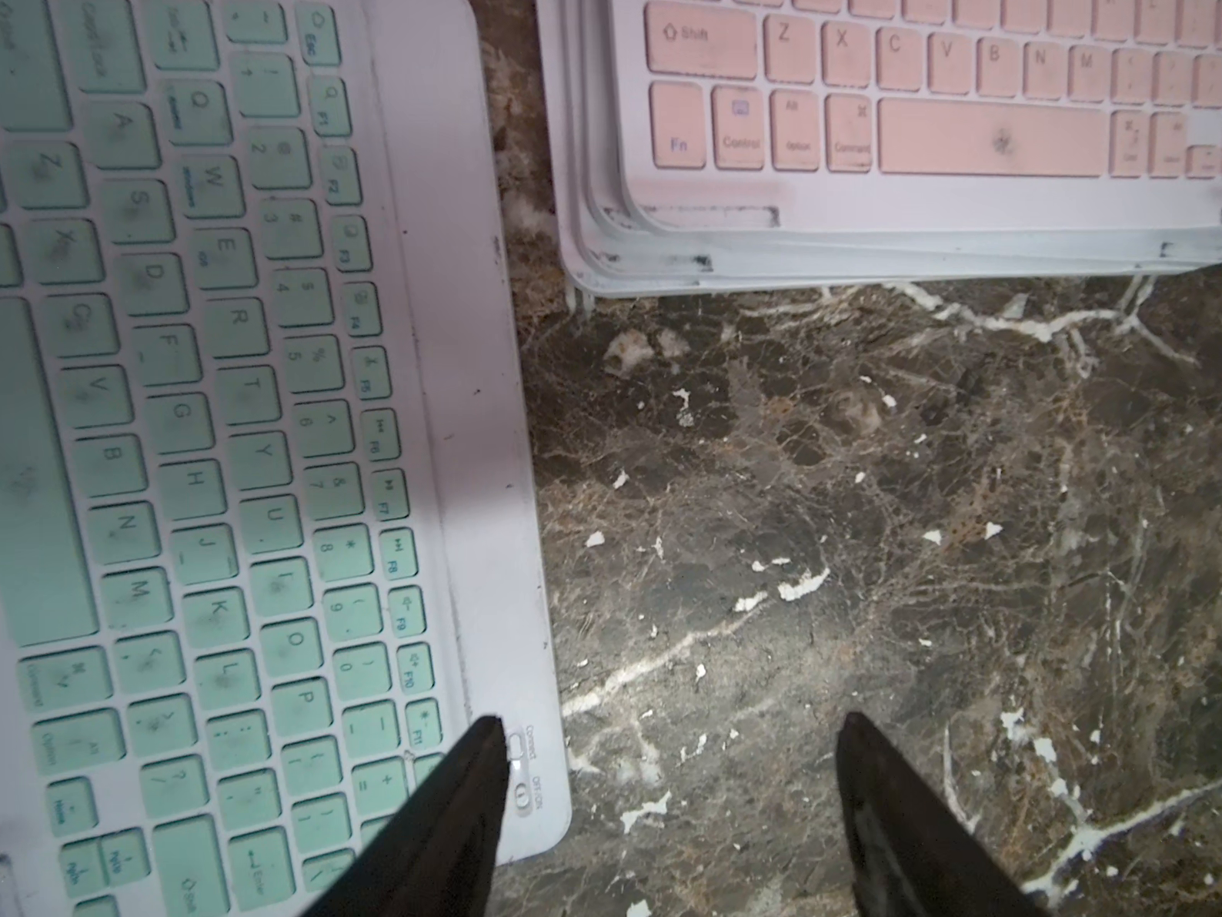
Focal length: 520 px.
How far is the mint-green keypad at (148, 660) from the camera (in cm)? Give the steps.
Real span ≈ 1.5 cm
Opposite edges: (143, 636), (154, 690)
Span in the image = √((154 − 143)² + (690 − 636)²) = 55 px
Distance from the camera = focal length × real span ÷ span in the image = 520 × 1.5 ÷ 55 = 14.2 cm
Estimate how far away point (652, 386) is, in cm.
17.4
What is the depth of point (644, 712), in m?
0.182
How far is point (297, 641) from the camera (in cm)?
15.1
